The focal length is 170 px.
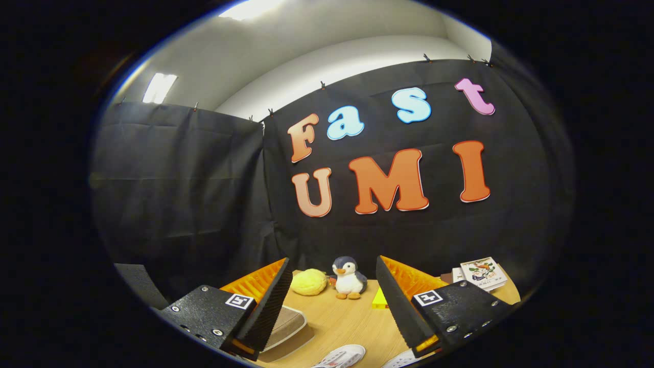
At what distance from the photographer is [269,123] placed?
1333 millimetres

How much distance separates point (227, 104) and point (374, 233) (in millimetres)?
3080

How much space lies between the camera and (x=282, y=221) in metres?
1.194

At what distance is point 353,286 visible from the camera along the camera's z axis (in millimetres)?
573

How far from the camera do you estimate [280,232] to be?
3.903 feet

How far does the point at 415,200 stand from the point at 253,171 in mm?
1161

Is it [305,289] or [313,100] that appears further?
[313,100]

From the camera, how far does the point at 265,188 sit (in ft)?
4.122

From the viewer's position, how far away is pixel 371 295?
564mm

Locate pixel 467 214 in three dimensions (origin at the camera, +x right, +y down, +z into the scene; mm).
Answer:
(606, 125, 567)

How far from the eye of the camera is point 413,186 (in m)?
0.714

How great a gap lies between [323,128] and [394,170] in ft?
1.805

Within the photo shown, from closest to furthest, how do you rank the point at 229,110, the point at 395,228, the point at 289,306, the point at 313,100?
1. the point at 289,306
2. the point at 395,228
3. the point at 313,100
4. the point at 229,110

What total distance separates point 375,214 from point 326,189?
1.105ft

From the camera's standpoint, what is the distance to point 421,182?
693 mm

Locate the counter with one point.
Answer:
(347, 322)

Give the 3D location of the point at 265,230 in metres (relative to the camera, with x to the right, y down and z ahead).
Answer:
(-0.502, 0.343, 1.169)

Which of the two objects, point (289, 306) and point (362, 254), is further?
point (362, 254)
